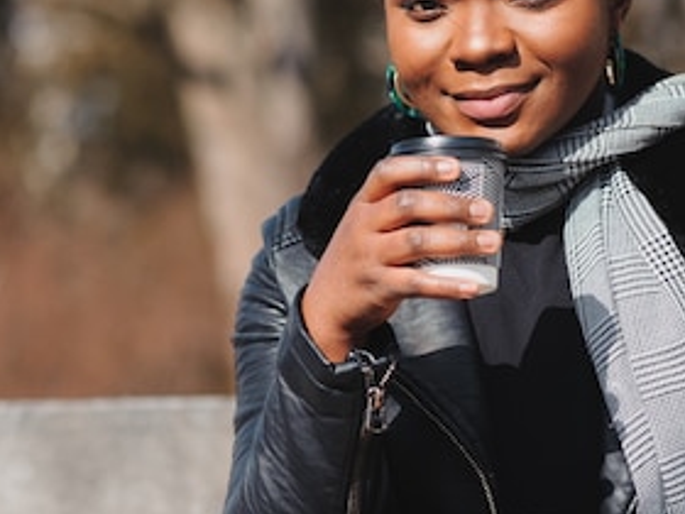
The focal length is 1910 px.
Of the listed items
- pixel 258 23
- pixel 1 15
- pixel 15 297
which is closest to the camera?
pixel 15 297

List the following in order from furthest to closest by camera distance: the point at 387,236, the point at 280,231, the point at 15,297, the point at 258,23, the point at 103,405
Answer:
the point at 258,23
the point at 15,297
the point at 103,405
the point at 280,231
the point at 387,236

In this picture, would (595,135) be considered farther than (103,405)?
No

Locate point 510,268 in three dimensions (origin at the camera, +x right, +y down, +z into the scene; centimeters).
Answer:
(19, 1, 222)

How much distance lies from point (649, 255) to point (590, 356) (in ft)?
0.43

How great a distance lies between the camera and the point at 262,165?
11875mm

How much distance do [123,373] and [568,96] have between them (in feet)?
23.6

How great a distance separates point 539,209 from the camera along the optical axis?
217 cm

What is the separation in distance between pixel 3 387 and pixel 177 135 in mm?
9621

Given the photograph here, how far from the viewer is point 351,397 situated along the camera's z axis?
1.92m

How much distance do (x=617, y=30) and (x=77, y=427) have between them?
161 cm

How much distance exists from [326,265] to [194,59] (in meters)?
10.9

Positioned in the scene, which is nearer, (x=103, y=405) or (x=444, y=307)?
(x=444, y=307)

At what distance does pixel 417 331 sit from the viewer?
2086mm

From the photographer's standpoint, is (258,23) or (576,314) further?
(258,23)

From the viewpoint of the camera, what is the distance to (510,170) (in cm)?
214

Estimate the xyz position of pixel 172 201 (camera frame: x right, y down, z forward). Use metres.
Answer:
(-1.32, -0.43, 14.88)

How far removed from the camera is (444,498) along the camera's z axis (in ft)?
6.84

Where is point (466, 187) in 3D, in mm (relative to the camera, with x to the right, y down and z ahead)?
(117, -66, 1808)

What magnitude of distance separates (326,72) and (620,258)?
14.5 meters

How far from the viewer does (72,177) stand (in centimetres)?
1637

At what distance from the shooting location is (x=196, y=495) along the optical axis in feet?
11.2

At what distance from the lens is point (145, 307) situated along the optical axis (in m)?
10.2
